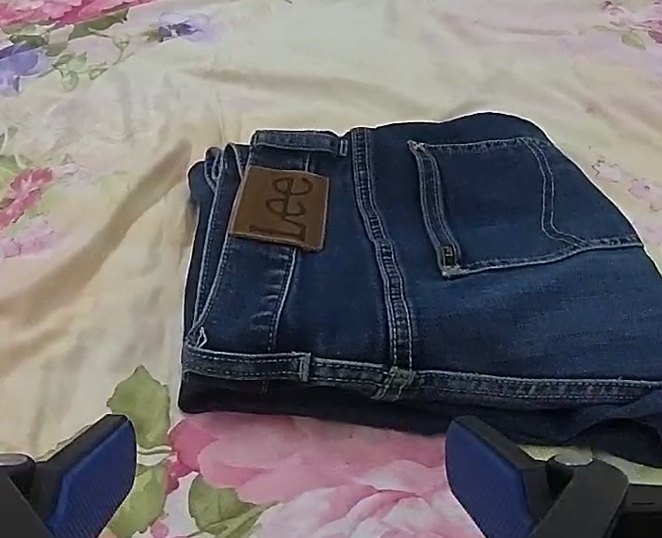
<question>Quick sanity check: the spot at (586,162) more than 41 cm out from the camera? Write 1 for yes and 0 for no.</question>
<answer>1</answer>
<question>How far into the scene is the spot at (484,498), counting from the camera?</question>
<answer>12.4 cm</answer>
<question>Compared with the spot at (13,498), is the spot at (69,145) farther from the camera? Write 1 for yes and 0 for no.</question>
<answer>1</answer>
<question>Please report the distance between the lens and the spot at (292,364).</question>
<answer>31.5 cm</answer>
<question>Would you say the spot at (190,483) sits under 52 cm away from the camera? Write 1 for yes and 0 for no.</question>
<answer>1</answer>
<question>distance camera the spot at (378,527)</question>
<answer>28.6 cm</answer>
